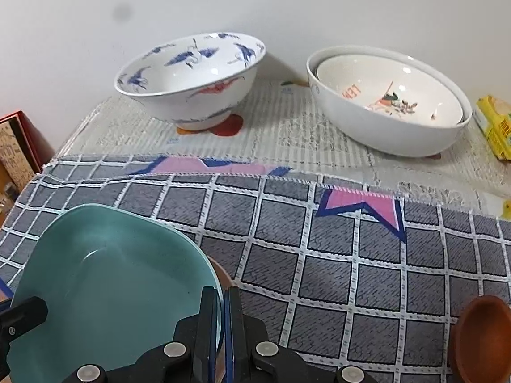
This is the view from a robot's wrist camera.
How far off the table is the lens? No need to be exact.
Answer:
~7 in
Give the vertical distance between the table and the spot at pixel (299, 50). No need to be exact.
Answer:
~2 in
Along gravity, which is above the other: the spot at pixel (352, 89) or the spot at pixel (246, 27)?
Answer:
the spot at pixel (246, 27)
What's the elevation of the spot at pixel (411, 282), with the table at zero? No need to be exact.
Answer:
~0 in
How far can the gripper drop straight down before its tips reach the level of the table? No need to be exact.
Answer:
~2 in
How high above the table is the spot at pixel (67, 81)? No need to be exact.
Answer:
~2 in
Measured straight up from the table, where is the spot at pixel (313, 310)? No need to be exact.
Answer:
~0 in
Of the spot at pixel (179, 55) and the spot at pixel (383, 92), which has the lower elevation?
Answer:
the spot at pixel (383, 92)
